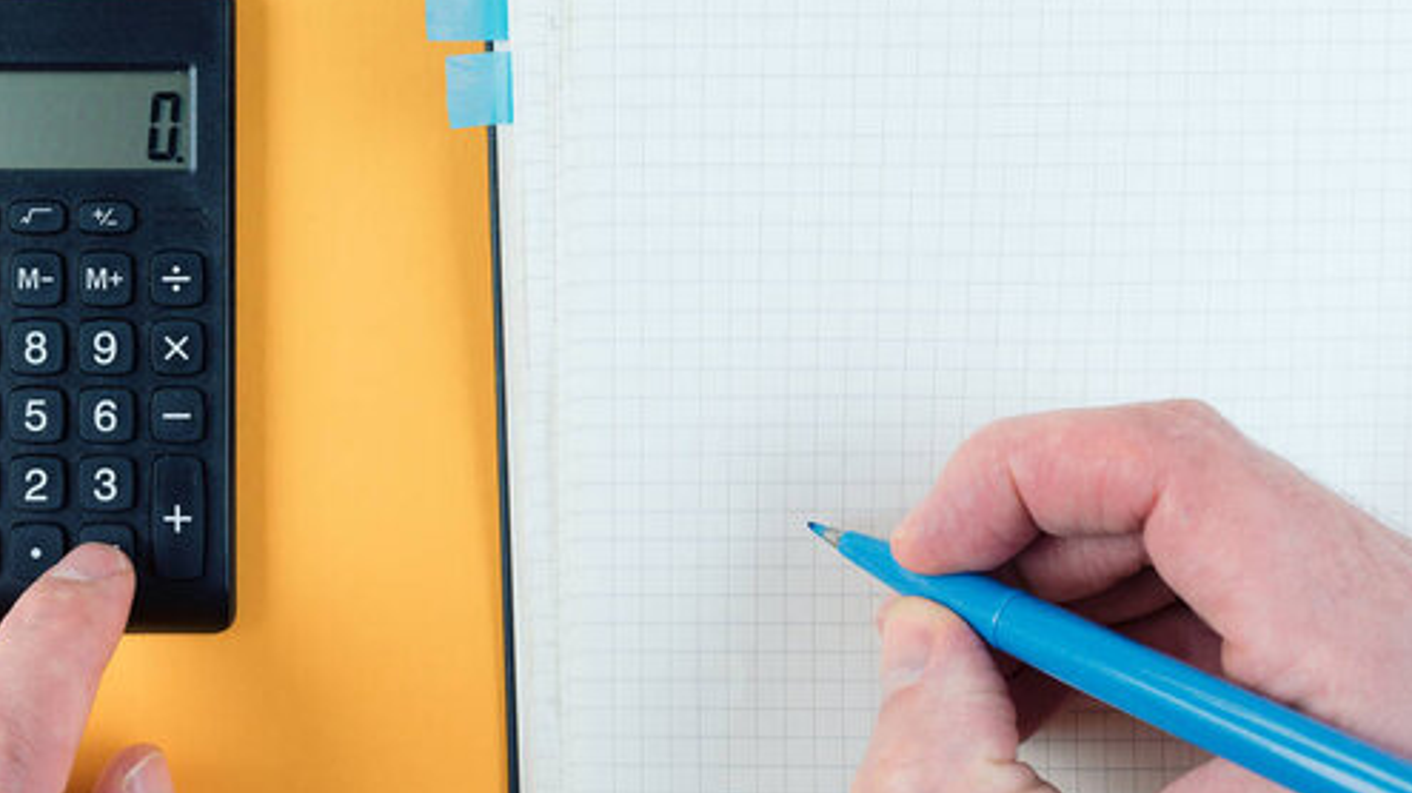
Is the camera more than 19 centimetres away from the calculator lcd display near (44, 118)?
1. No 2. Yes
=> 2
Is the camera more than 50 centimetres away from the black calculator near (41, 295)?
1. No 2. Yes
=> 1
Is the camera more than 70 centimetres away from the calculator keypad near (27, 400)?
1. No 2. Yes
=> 1
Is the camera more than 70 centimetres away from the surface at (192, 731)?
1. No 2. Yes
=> 1
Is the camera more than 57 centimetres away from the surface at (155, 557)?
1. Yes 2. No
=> 2
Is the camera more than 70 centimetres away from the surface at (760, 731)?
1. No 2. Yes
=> 1
